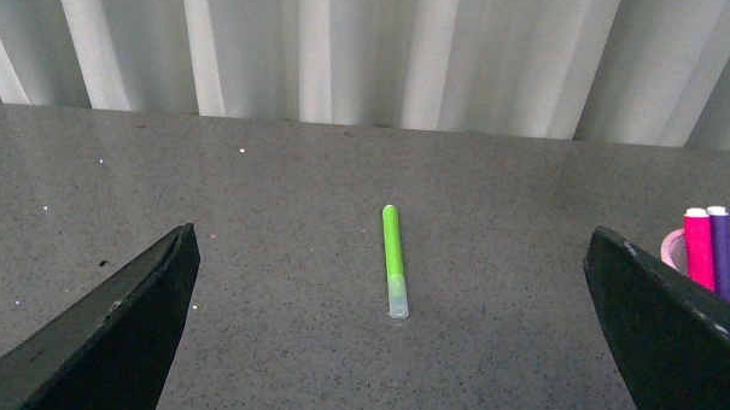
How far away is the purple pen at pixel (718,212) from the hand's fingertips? Approximately 0.365 m.
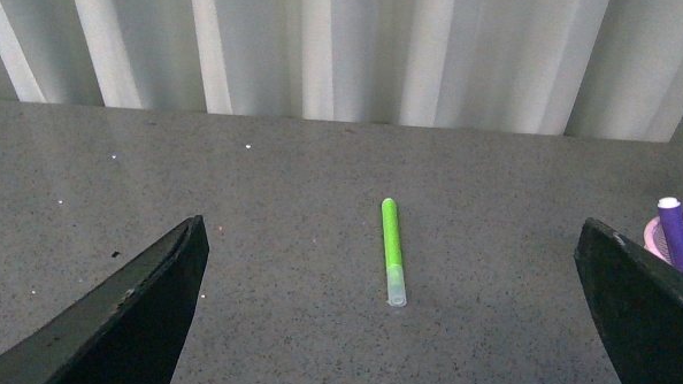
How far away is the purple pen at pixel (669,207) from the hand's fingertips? Approximately 0.359 m.
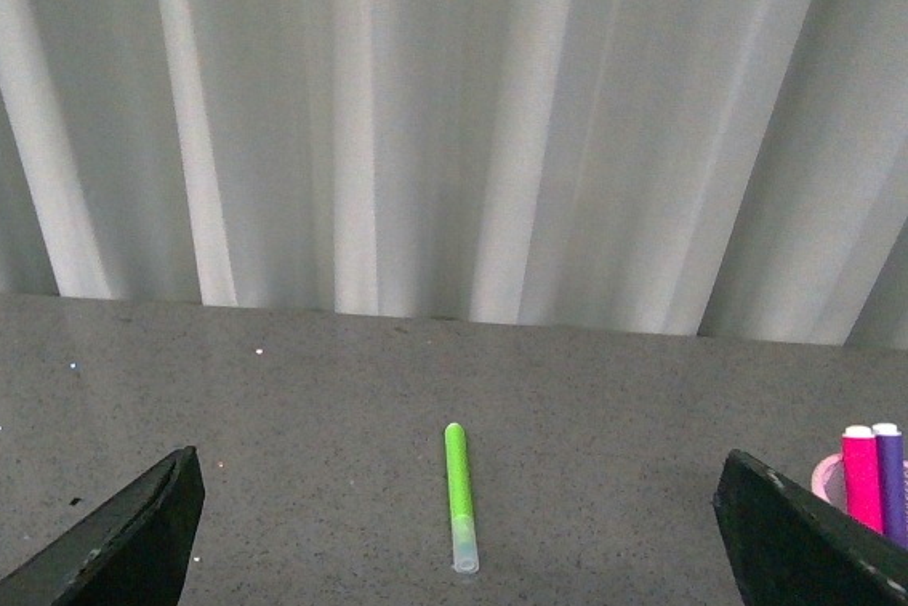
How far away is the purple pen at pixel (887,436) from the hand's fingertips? Approximately 0.370 m.
